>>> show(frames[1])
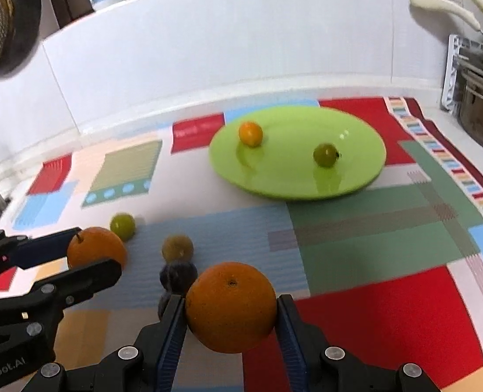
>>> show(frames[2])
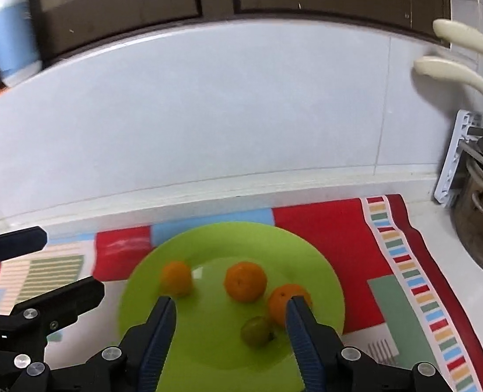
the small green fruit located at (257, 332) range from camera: 0.196 m.
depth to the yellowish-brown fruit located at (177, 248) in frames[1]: 0.211 m.
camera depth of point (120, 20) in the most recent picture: 0.257 m.
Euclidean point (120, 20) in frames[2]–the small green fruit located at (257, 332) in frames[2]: 0.371 m.
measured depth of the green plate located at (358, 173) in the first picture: 0.262 m.
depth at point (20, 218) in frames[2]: 0.316 m.
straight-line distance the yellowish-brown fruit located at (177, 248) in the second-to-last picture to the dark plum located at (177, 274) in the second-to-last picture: 0.028 m.
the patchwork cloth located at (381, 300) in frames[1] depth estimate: 0.170 m.
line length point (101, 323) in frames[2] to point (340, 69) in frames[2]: 0.376 m.
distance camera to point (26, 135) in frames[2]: 0.253 m.
